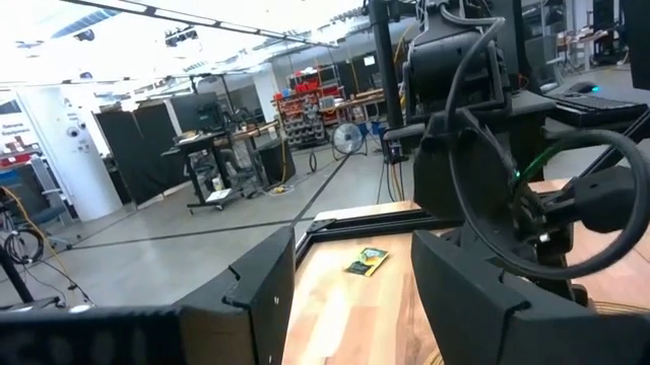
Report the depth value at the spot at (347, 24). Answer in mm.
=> about 5386 mm
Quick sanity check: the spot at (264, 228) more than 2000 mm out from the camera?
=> yes
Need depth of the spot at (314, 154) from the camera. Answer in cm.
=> about 578.8 cm
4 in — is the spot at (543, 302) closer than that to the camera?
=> yes
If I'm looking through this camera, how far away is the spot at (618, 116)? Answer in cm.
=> about 79.0 cm
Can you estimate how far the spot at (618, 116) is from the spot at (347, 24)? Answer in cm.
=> about 523.5 cm
